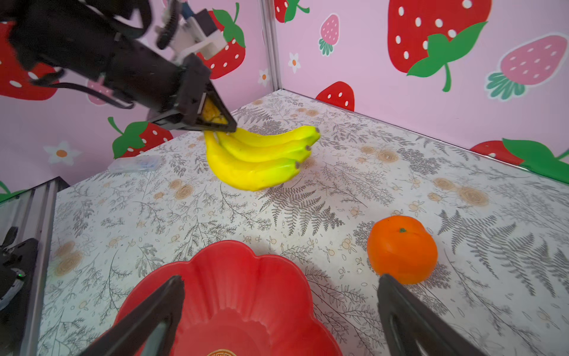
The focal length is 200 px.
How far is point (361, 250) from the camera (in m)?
0.29
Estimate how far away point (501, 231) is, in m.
0.28
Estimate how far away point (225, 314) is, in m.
0.25
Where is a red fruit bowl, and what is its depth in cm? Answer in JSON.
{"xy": [247, 313], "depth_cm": 24.1}
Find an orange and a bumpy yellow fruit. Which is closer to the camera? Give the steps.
Orange: pixel (402, 246), depth: about 22.1 cm
Bumpy yellow fruit: pixel (247, 176), depth: about 25.8 cm
Comparison: 22.1 < 25.8
Closer to the camera: orange
